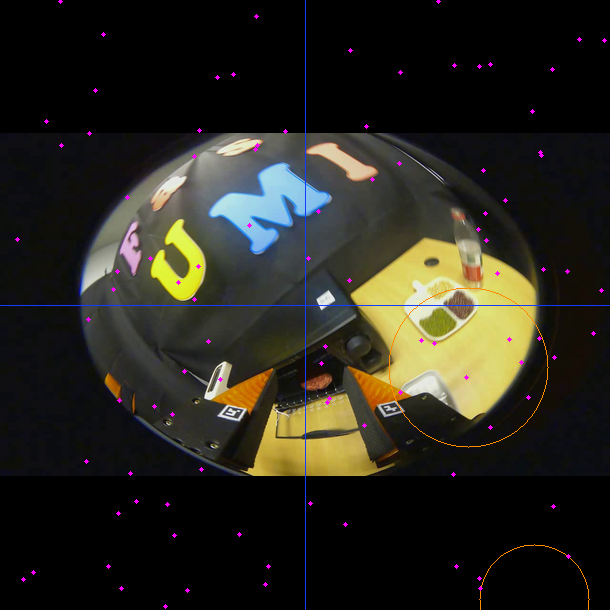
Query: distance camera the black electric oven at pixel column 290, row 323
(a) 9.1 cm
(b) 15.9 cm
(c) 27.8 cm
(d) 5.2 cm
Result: c
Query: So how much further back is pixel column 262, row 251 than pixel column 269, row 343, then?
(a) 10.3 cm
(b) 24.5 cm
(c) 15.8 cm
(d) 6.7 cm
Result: c
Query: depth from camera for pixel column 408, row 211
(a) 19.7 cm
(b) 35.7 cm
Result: b
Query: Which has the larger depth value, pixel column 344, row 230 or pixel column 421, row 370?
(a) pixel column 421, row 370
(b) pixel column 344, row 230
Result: b
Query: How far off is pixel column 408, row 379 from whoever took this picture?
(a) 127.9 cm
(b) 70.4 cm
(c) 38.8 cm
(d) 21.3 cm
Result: d
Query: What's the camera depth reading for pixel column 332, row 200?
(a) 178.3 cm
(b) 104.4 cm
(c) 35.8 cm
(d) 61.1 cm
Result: c
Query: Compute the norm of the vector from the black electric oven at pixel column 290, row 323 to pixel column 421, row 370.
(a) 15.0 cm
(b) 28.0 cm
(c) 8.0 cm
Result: b
